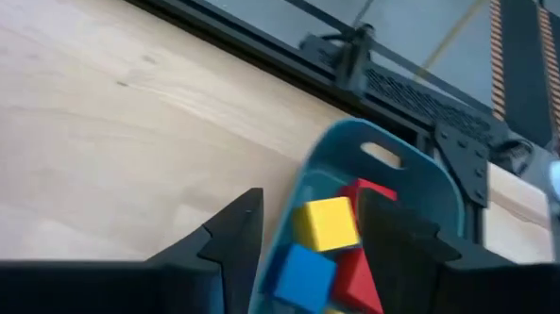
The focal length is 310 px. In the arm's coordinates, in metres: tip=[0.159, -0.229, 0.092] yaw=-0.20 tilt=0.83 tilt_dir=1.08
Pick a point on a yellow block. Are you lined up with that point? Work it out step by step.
Yellow block: at (326, 222)
Going straight down, the gripper lands at: (250, 235)
Gap right in the picture: about 0.040 m
Gap up in the picture: about 0.005 m
Picture right, in the arm's axes = (cos(yaw), sin(yaw)) = (cos(-0.20), sin(-0.20)) = (0.980, -0.199)
Picture up, in the arm's axes = (-sin(yaw), cos(yaw)) = (0.199, 0.980)
Move = gap right * picture right + gap up * picture up = 0.040 * (0.980, -0.199) + 0.005 * (0.199, 0.980) = (0.040, -0.003) m
New position = tip + move = (0.159, -0.229) + (0.040, -0.003) = (0.199, -0.232) m
Length of the move = sqrt(0.040^2 + (-0.003)^2) = 0.040 m
Lined up (within 0.02 m)? 0.040 >= 0.02, so no
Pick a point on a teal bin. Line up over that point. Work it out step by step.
Teal bin: at (421, 178)
Going straight down, the gripper lands at: (250, 235)
Gap right in the picture: about 0.109 m
Gap up in the picture: about 0.036 m
Picture right, in the arm's axes = (cos(yaw), sin(yaw)) = (cos(-0.20), sin(-0.20)) = (0.980, -0.199)
Picture up, in the arm's axes = (-sin(yaw), cos(yaw)) = (0.199, 0.980)
Move = gap right * picture right + gap up * picture up = 0.109 * (0.980, -0.199) + 0.036 * (0.199, 0.980) = (0.114, 0.014) m
New position = tip + move = (0.159, -0.229) + (0.114, 0.014) = (0.273, -0.215) m
Length of the move = sqrt(0.114^2 + 0.014^2) = 0.115 m
Already lined up (within 0.02 m)? 0.115 >= 0.02, so no
